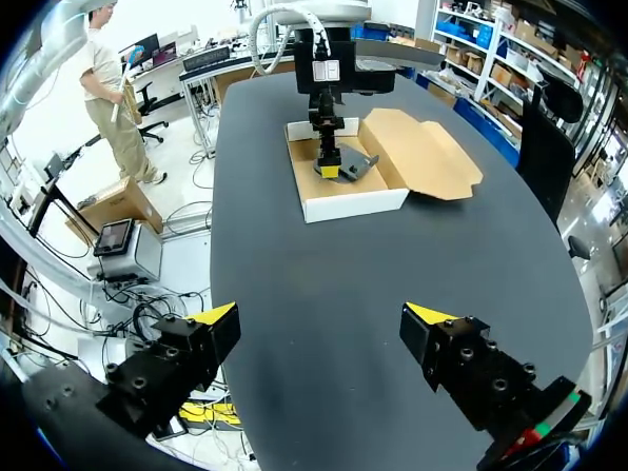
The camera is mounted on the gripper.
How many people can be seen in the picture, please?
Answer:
There is one person in view.
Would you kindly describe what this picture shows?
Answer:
A robot's wrist camera looks over a dark grey table where another robotic arm reaches into an open cardboard box, with a person, cables and stocked shelves in the cluttered workspace around it.
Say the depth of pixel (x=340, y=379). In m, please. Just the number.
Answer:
0.187
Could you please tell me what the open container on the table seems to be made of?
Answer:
It seems to be made of cardboard.
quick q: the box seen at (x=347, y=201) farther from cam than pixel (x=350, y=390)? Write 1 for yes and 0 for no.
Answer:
1
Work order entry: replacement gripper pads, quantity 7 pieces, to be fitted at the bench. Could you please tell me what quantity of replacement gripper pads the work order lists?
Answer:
The work order lists 7 pieces.
